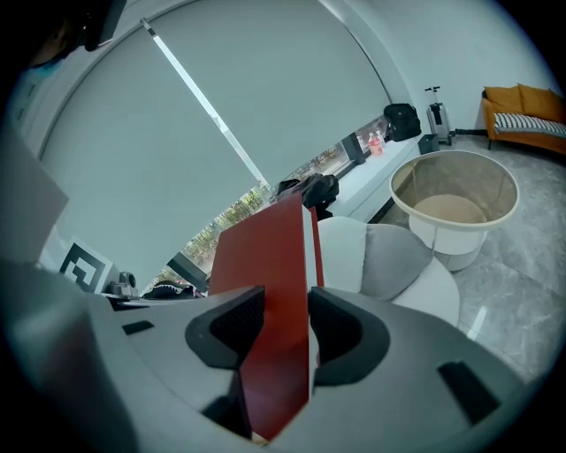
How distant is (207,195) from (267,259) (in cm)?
73.3

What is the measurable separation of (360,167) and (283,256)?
3.873 ft

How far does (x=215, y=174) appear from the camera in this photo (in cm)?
67.1

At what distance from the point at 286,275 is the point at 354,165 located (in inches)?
49.11

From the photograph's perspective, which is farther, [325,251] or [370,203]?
[370,203]

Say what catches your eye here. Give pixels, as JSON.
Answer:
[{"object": "mustard couch", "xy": [524, 114]}]

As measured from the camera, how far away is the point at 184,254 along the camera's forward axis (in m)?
0.867

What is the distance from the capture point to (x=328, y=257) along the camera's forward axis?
1.772 ft

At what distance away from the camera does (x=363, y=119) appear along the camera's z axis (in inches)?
34.46

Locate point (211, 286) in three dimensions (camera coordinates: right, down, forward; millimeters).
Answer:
(-100, 84, 153)

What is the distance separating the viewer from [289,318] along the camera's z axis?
0.099 m

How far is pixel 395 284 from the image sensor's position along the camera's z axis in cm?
37.5

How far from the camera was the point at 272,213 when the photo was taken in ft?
0.477

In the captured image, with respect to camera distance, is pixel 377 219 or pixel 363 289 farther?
pixel 377 219

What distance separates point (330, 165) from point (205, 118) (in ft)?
3.327

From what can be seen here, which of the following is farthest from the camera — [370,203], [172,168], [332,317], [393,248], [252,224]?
[370,203]

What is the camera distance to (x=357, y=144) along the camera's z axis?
956 millimetres

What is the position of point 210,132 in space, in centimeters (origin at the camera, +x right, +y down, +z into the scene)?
(-42.3, -49.8, 59.1)
